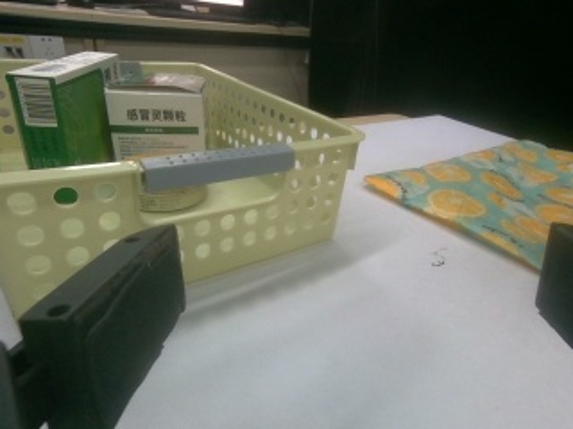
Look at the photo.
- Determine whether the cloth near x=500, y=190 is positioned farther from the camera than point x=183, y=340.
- yes
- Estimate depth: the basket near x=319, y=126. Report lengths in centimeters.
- around 28.9 cm
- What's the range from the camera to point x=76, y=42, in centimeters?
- around 109.9 cm
